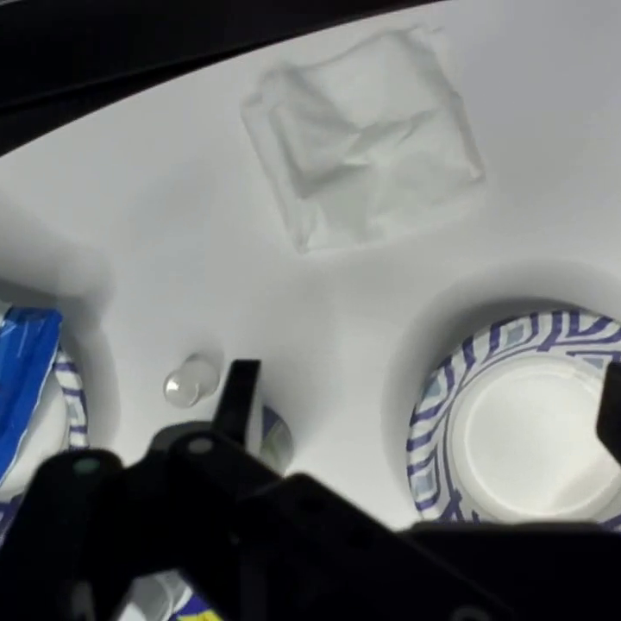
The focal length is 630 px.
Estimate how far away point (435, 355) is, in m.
0.364
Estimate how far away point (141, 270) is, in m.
0.379
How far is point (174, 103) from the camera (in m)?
0.365
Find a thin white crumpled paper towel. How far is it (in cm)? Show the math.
Pixel: (362, 147)
Edges: (265, 174), (463, 108)
Span in the image = √((463 - 265)² + (174 - 108)²) = 209 px
Physical span ≈ 11.6 cm
Depth = focal length · physical span / span in the image = 630 · 11.6 / 209 = 35.0 cm
